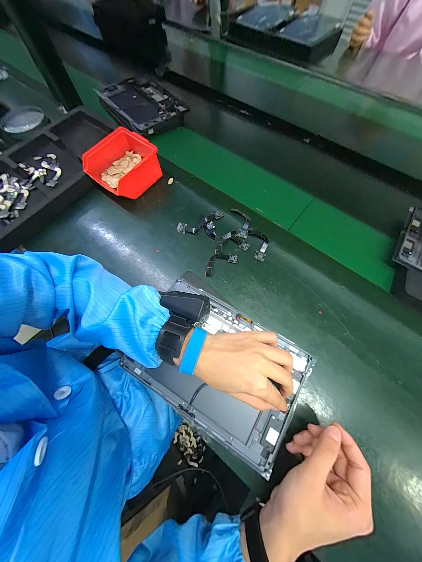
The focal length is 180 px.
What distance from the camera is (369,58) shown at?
744 mm

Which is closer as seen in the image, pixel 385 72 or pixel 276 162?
pixel 276 162

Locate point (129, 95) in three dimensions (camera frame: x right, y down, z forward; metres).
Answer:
(-0.241, -0.549, 0.532)

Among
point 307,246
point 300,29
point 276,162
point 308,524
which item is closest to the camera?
point 308,524

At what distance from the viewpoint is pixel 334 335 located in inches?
12.35

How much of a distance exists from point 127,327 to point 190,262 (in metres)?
0.178

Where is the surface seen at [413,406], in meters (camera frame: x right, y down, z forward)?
(0.314, 0.194, 0.279)

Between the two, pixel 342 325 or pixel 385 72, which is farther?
pixel 385 72

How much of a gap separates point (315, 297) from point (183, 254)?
0.267 m

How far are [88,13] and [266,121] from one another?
117.4 cm

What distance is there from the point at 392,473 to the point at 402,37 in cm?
132.7

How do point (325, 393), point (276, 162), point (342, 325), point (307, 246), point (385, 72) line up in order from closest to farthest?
point (325, 393), point (342, 325), point (307, 246), point (276, 162), point (385, 72)

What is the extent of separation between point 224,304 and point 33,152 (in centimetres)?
60.6

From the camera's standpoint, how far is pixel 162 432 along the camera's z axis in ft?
1.241

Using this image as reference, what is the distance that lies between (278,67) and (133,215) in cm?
84.2

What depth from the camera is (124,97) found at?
0.542m

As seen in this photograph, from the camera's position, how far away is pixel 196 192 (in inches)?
16.90

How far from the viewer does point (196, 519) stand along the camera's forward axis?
0.252m

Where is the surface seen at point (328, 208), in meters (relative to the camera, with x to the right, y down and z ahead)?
(0.258, -0.159, 0.395)

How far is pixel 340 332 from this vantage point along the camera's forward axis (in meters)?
0.314

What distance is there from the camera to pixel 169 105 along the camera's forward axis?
1.714 feet

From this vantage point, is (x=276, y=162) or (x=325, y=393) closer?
(x=325, y=393)

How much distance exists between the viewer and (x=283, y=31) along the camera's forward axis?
0.640 metres
